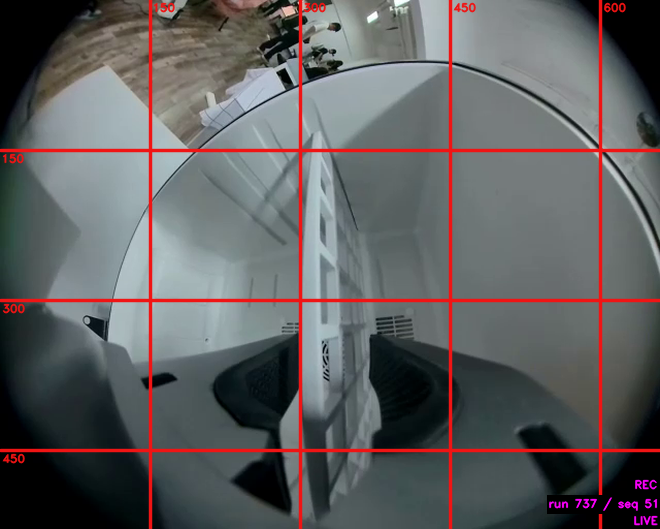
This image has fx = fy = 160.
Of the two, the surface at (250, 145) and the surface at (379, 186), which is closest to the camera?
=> surface at (250, 145)
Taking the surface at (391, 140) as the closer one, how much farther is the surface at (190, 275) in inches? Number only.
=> 4.2
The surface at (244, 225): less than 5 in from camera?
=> No.
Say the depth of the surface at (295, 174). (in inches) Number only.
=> 5.6
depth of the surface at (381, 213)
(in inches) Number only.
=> 7.9
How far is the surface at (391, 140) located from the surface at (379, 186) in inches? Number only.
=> 2.1
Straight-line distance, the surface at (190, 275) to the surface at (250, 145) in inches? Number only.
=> 9.7
